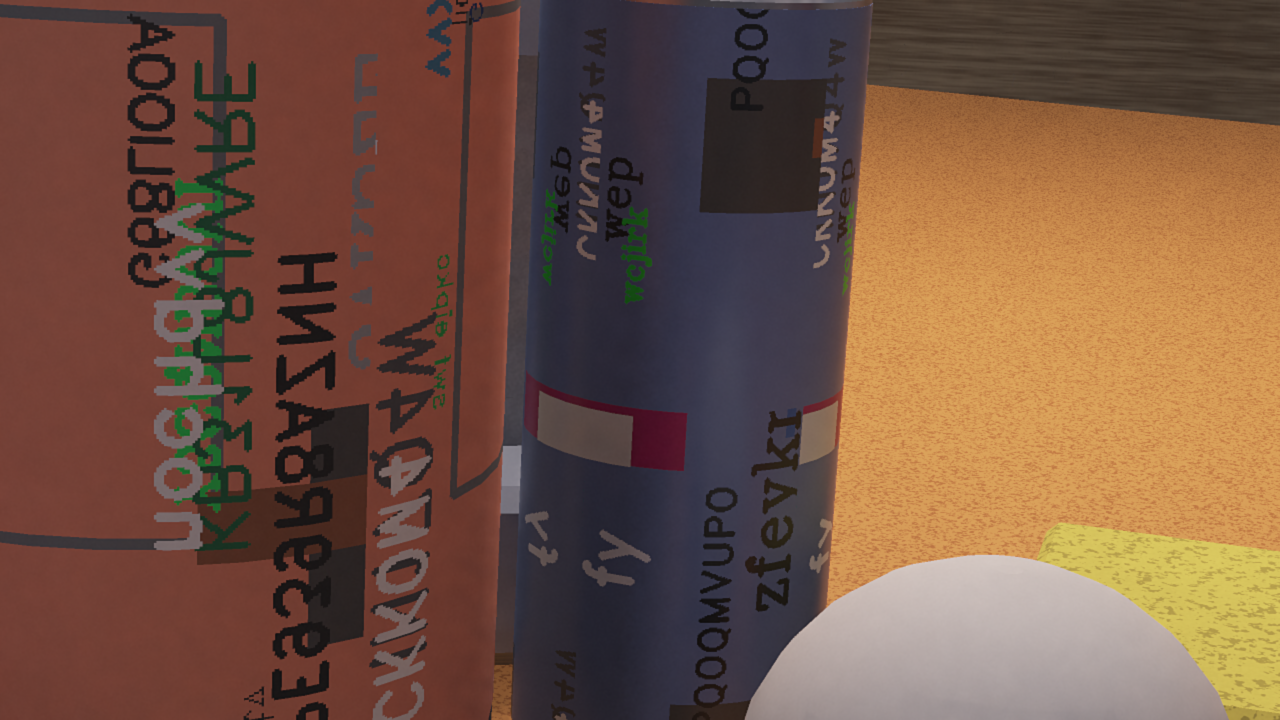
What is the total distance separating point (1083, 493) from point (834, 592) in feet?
0.349

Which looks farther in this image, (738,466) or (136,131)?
(738,466)

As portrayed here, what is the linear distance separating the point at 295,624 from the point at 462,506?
0.028 metres

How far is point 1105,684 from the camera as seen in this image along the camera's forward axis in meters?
0.262

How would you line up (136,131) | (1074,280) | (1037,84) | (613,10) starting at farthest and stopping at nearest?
(1037,84) > (1074,280) > (613,10) > (136,131)

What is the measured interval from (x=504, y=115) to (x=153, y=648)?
0.075m

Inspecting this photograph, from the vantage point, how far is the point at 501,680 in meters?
0.410

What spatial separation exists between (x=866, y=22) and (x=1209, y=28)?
246.2 cm

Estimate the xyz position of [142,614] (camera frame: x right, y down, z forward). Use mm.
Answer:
(-55, 28, 245)

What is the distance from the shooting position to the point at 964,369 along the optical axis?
0.666 metres

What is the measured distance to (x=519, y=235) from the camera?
16.64 inches

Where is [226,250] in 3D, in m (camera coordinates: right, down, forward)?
(-0.044, -0.012, 0.238)

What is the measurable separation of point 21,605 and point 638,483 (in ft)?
0.410

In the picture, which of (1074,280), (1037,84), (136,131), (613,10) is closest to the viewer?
(136,131)

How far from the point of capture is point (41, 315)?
0.236 meters

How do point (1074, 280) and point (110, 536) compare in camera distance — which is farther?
point (1074, 280)

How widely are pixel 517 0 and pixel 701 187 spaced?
0.074 meters

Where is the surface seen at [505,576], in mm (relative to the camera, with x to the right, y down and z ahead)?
(-25, 40, 407)

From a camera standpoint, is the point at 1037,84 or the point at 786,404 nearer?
the point at 786,404

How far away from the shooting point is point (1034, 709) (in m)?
0.258

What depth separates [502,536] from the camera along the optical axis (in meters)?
0.405

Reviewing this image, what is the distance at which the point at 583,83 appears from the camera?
0.341 metres

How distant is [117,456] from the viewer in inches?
9.46
